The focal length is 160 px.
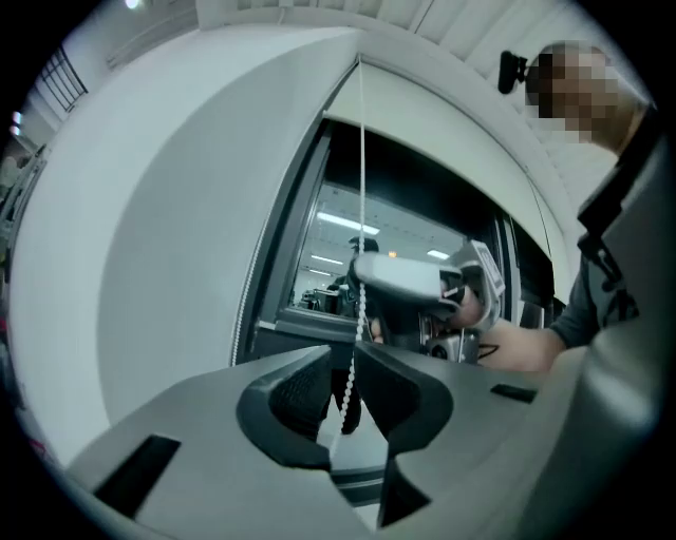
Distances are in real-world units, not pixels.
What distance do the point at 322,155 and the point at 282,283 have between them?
36.2cm

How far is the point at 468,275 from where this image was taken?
142mm

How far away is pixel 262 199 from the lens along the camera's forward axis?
246 millimetres

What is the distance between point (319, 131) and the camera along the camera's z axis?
38.9 centimetres

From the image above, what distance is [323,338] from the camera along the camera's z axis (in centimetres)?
32.0

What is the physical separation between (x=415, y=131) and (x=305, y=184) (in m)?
0.440

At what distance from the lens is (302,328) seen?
0.314m

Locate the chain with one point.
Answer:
(361, 158)

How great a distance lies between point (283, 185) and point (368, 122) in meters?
0.336

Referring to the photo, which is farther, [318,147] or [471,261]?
[318,147]

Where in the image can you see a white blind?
(444,117)

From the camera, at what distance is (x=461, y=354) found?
0.123 metres

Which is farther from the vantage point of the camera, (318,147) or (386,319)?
(318,147)

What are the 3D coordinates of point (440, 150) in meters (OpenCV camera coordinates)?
(0.361, -0.416, 0.428)

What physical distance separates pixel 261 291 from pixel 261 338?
97 millimetres

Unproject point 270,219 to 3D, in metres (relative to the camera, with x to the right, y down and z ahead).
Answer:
(-0.133, -0.094, 0.293)

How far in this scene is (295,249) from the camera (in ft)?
1.104

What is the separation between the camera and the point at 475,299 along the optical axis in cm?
13.7

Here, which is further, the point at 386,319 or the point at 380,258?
the point at 386,319
